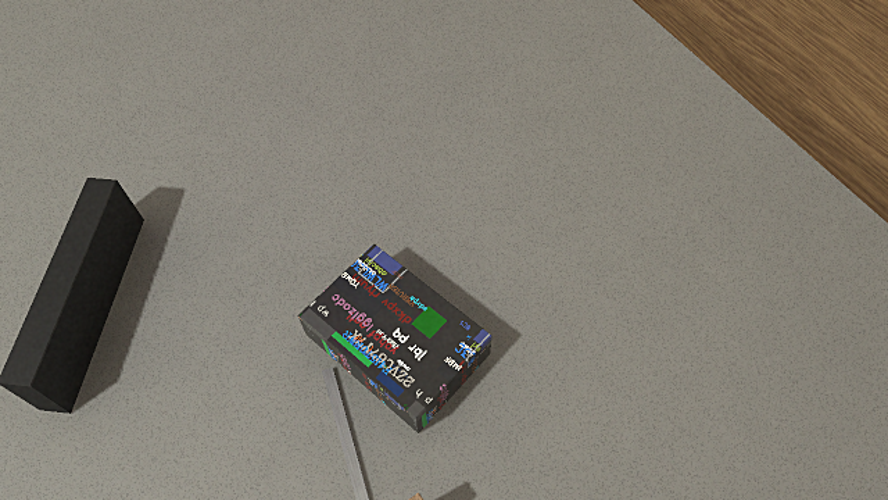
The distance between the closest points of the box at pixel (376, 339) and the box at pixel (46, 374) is 0.177 meters.
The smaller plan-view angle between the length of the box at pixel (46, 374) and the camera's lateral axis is 84°.
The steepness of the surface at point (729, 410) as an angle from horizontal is 0°.
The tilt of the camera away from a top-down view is 30°.
